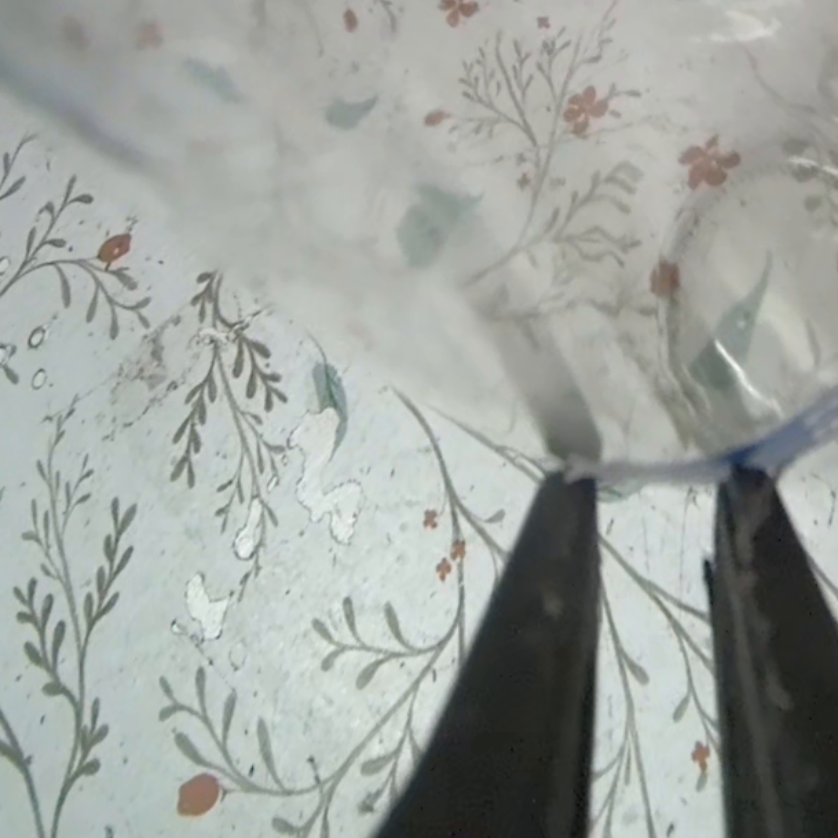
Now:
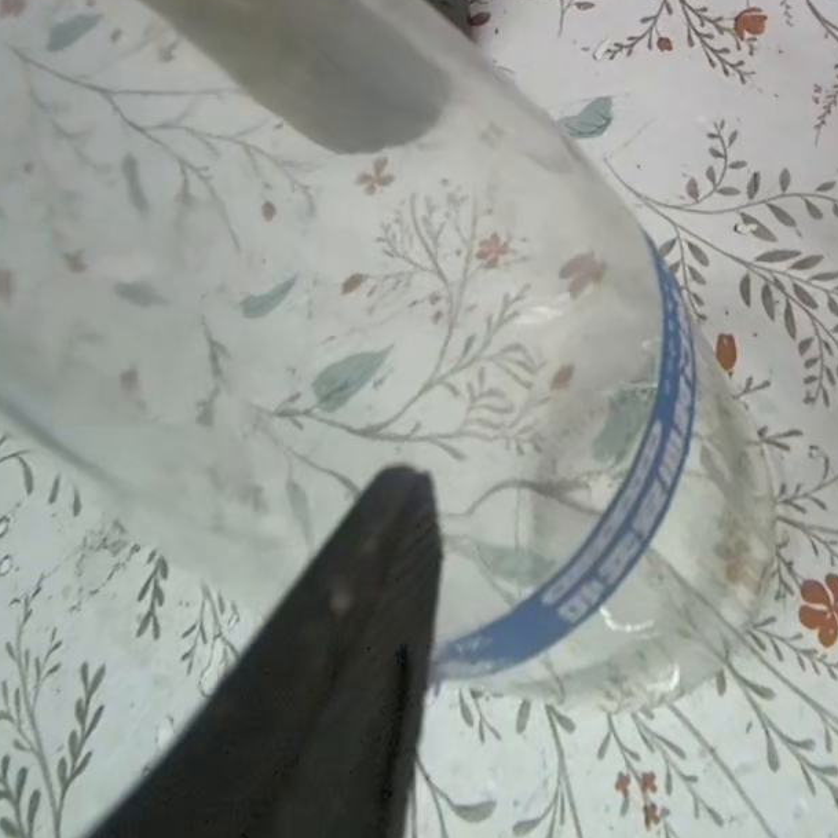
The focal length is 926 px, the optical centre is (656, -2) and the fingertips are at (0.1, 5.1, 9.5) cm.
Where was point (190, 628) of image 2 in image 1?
[226, 482]
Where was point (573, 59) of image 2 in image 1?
out of view
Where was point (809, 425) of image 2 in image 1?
out of view
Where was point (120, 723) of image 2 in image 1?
[149, 569]
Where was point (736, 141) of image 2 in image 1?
out of view
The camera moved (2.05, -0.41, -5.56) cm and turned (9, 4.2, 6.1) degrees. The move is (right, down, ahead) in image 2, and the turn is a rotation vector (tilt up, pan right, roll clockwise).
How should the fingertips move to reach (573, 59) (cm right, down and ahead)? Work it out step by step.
Match in image 1: out of view, so can't triangulate
Estimated depth: about 33.2 cm
Right of the camera: about -3.0 cm
Down from the camera: about 2.0 cm
From the fingertips = (right, down, depth) - fingertips = (-3.0, 2.0, 33.2) - (0.1, 5.1, 9.5) = (-3.1, -3.1, 23.7) cm
Between the fingers? no
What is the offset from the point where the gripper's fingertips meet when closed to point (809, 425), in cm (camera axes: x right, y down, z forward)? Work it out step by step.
Match in image 1: out of view, so can't triangulate
Estimated depth: about 24.9 cm
Right of the camera: about 4.1 cm
Down from the camera: about 10.7 cm
From the fingertips = (right, down, depth) - fingertips = (4.1, 10.7, 24.9) - (0.1, 5.1, 9.5) = (4.0, 5.6, 15.4) cm
Between the fingers? no
